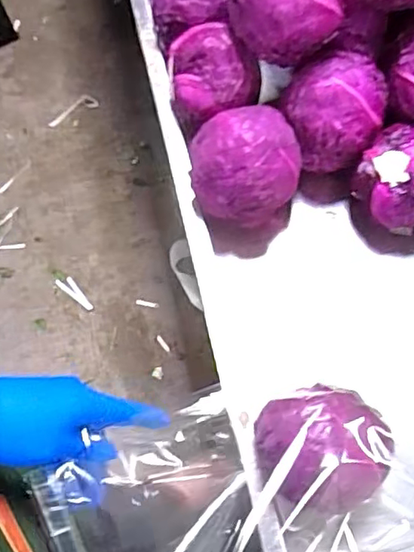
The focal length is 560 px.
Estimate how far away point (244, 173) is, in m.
0.54
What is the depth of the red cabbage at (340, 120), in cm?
59.5
